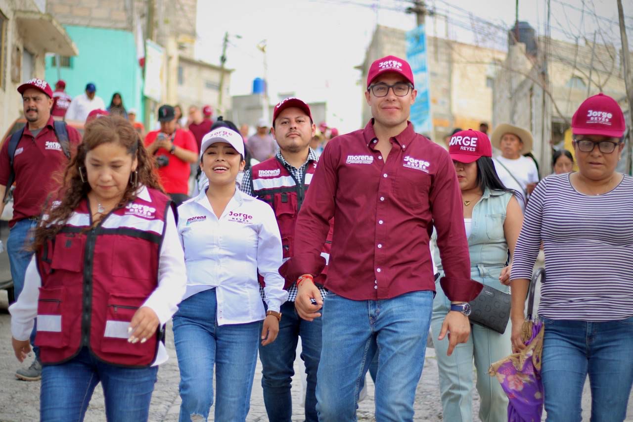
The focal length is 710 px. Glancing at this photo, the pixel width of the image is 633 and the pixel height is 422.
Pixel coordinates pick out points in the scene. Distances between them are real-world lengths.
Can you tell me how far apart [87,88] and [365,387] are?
1132cm

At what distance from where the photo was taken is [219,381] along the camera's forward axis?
426cm

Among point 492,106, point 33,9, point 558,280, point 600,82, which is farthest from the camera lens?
point 492,106

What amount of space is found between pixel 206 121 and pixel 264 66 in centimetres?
3163

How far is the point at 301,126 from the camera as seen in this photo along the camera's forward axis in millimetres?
5281

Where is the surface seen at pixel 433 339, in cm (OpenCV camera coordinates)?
(86, 94, 520)

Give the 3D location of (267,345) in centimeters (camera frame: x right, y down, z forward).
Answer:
(-34, 92, 488)

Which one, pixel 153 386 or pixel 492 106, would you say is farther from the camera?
pixel 492 106

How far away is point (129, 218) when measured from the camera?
3398mm

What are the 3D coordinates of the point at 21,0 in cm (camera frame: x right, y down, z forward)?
(-642, -458, 1548)

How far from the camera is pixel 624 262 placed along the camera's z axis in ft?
12.6

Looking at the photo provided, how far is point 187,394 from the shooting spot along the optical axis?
4.03 metres

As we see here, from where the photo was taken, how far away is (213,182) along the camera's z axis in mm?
4602

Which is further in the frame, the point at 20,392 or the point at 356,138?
the point at 20,392

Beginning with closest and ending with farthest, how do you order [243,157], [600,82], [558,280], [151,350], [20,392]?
1. [151,350]
2. [558,280]
3. [243,157]
4. [20,392]
5. [600,82]

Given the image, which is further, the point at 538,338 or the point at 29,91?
the point at 29,91

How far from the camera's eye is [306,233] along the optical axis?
13.0 ft

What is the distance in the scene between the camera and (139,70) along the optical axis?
26219 mm

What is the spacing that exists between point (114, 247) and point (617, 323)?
2630 mm

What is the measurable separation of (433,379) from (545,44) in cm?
595

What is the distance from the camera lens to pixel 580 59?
11.3 meters

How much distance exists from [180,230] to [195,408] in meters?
1.09

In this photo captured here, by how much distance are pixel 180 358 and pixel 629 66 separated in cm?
698
